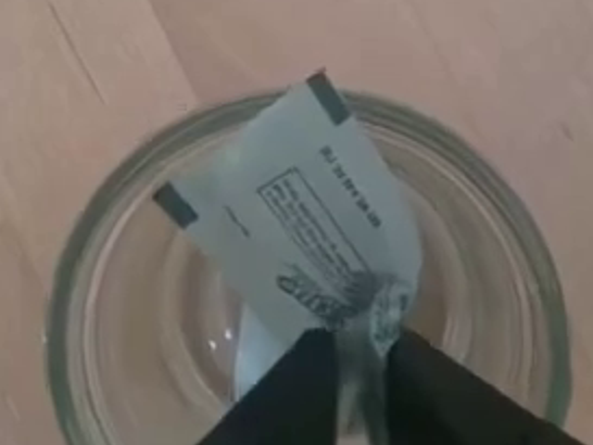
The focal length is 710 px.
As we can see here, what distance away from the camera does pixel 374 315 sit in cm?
10.7

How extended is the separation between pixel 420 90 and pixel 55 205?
0.075 m

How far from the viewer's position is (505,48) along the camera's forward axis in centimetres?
13.6

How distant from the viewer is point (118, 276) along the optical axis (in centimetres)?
13.4

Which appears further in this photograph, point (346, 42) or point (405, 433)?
point (346, 42)

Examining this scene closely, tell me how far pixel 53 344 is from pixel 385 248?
0.224 ft

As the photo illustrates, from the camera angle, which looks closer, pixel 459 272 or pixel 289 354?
pixel 289 354

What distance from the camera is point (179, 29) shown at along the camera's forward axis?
0.139m

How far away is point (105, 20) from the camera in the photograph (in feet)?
0.460

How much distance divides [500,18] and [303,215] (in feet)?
0.202

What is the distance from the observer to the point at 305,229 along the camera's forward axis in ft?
0.348

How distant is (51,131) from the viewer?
0.141 metres

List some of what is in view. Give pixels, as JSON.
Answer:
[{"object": "small clear cup", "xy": [170, 354]}]

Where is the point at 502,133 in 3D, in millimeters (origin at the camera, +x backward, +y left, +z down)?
(-136, -39, -17)

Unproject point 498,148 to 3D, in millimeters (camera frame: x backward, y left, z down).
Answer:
(-136, -39, -14)

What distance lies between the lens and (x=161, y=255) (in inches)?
5.36

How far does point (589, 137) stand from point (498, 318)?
0.039 meters
